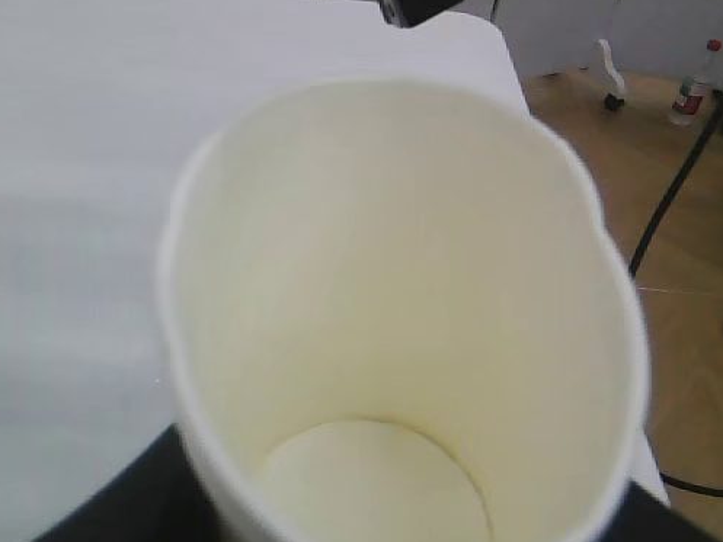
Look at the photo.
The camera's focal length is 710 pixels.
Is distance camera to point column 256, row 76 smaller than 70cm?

Yes.

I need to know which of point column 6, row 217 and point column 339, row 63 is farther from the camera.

Point column 339, row 63.

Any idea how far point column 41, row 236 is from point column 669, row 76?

206.3cm.

